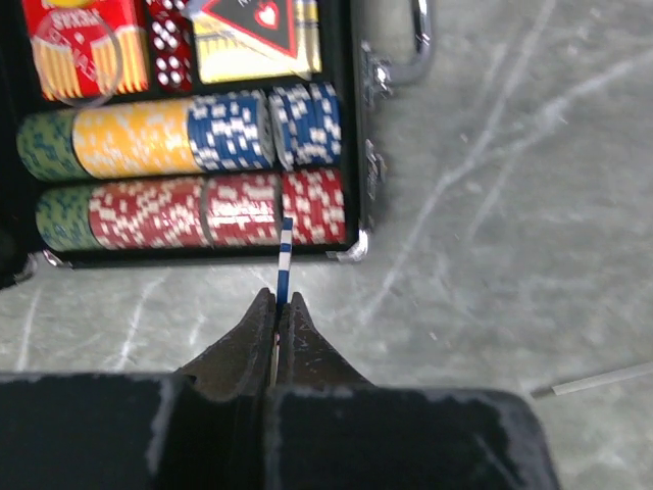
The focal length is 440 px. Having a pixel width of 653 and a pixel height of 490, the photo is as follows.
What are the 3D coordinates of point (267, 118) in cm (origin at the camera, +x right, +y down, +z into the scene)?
(-3.1, -6.6, 22.9)

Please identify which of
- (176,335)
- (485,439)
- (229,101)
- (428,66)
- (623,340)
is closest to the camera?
(485,439)

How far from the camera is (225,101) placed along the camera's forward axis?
224 mm

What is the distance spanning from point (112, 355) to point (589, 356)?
1.093ft

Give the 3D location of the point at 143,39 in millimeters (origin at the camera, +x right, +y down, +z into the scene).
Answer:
(-101, -113, 236)

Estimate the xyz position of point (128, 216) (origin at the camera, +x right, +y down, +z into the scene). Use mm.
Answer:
(-112, -16, 241)

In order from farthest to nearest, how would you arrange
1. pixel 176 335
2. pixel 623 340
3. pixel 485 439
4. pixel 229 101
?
pixel 176 335 → pixel 623 340 → pixel 229 101 → pixel 485 439

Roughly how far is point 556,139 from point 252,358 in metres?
0.230

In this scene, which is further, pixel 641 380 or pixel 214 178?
pixel 641 380

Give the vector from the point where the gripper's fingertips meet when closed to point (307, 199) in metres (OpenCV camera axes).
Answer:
(0.004, -0.042, 0.080)

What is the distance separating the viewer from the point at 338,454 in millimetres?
31

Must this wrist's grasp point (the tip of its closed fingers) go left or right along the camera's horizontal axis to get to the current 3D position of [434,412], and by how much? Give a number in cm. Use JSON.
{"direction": "right", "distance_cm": 2.2}

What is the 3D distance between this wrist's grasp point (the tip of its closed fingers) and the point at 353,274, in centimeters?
14.1

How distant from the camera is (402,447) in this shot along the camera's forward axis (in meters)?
0.031

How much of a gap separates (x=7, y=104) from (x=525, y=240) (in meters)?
0.308

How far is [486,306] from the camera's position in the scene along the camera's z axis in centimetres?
28.2

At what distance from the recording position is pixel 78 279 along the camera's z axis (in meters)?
0.313

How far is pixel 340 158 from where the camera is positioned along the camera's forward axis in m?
0.227

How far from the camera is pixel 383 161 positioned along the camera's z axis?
263mm

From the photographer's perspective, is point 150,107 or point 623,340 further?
point 623,340

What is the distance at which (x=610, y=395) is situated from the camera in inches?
11.38

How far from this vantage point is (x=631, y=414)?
0.291m

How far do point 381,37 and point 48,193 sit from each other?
0.213 meters

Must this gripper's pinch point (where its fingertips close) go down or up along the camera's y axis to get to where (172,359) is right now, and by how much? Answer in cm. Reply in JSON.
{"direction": "down", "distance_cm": 6.8}

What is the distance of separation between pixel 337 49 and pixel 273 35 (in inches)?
1.27

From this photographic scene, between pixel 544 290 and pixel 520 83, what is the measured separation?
122mm
